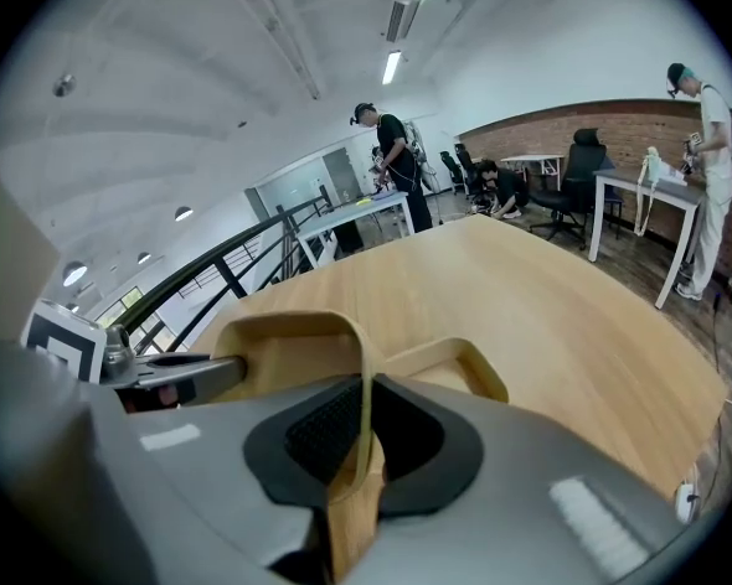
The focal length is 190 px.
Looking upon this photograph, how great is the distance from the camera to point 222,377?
0.422ft

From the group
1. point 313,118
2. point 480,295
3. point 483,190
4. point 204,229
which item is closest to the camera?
point 480,295

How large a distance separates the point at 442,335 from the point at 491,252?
0.269 meters

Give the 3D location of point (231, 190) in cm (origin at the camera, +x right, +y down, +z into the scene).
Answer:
(-374.7, -279.9, 409.4)

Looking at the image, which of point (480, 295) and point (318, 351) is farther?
point (480, 295)

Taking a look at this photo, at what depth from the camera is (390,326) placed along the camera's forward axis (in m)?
0.326

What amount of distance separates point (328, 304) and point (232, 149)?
19.010 ft

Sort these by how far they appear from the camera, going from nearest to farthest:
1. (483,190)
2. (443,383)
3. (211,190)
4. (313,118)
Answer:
(443,383) → (483,190) → (313,118) → (211,190)

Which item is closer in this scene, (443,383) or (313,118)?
(443,383)

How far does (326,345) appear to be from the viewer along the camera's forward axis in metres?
0.141

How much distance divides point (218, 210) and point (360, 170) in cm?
445.1

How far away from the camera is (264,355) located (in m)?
0.146

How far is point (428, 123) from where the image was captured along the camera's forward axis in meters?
3.493

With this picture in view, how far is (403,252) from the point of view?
0.549m

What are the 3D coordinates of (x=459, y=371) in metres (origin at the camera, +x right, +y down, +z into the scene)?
(0.116, 0.099, 0.210)

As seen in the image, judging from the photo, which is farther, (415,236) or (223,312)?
(223,312)

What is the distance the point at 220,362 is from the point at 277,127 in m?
5.583

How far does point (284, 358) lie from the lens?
0.144 metres

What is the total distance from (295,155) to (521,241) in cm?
531.6

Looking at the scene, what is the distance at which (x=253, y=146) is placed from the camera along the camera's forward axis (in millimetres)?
3531

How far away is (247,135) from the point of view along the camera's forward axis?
3.313 m

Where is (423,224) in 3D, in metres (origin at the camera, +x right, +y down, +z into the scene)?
(0.618, -0.721, 1.869)

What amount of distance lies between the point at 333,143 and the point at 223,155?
2934 mm
